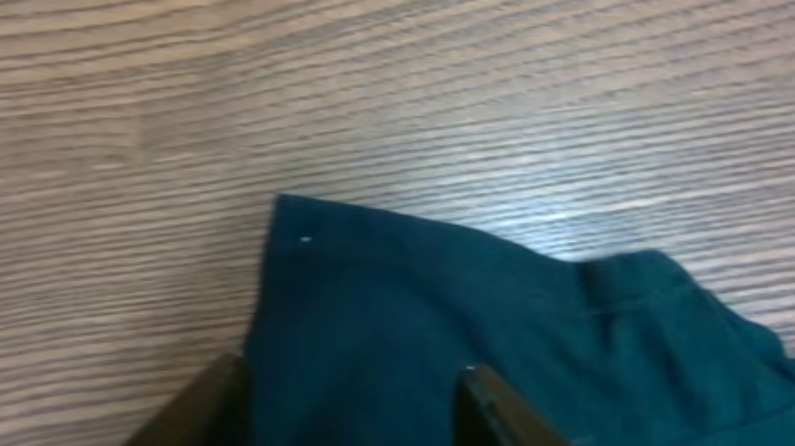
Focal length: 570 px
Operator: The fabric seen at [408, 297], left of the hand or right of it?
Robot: Should be right.
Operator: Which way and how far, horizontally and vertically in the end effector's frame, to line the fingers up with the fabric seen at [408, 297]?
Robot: Move the gripper 1.7 cm right and 4.2 cm down.
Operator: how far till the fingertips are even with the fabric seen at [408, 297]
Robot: Approx. 7.8 cm.
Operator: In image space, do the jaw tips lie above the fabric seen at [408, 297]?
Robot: No.
